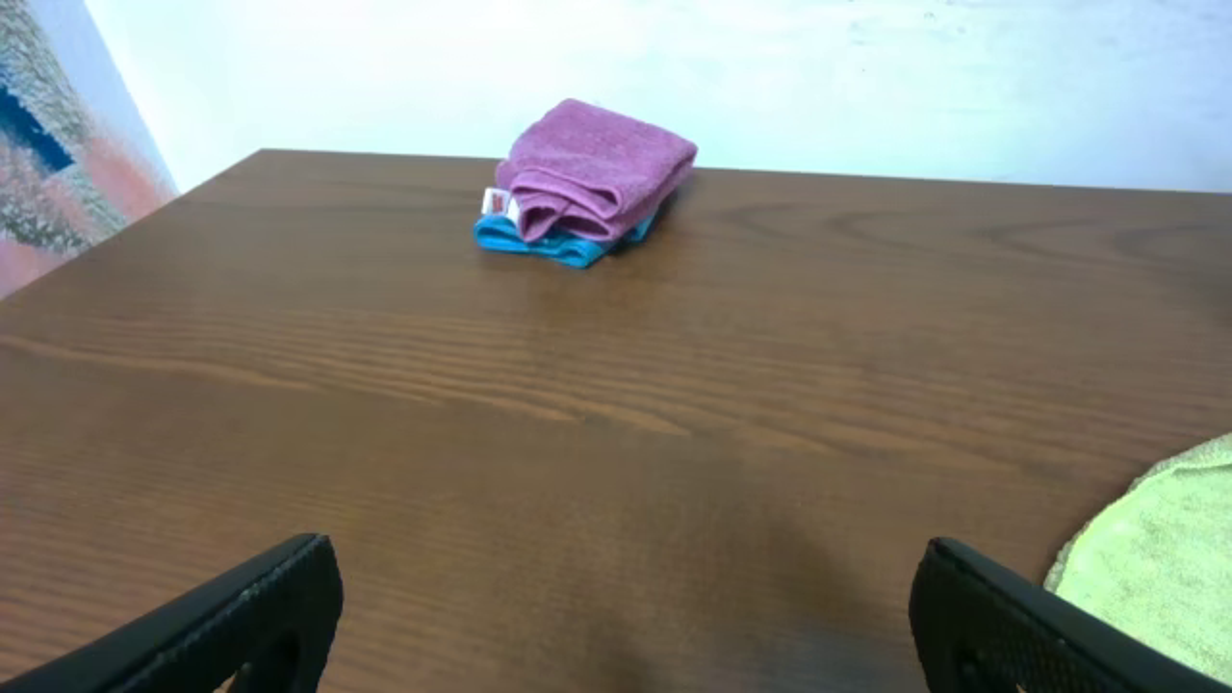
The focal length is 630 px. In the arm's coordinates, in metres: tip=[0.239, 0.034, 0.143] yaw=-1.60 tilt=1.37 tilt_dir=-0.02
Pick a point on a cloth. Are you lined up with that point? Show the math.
Cloth: pixel (1165, 559)
Going straight down, the gripper lands: below the image
Error right in the image ≈ 0.225 m
Error up in the image ≈ 0.099 m
Image right, in the arm's axes = (cos(yaw), sin(yaw)) = (cos(-1.60), sin(-1.60)) = (-0.029, -1.000)
Image up, in the arm's axes = (-sin(yaw), cos(yaw)) = (1.000, -0.029)
Move = error right × image right + error up × image up = 0.225 × (-0.029, -1.000) + 0.099 × (1.000, -0.029) = (0.092, -0.228) m
New position = tip + move = (0.239, 0.034) + (0.092, -0.228) = (0.331, -0.194) m
Distance to move = √(0.092² + (-0.228)²) = 0.246 m
Lined up (within 0.02 m)? 0.246 ≥ 0.02, so no
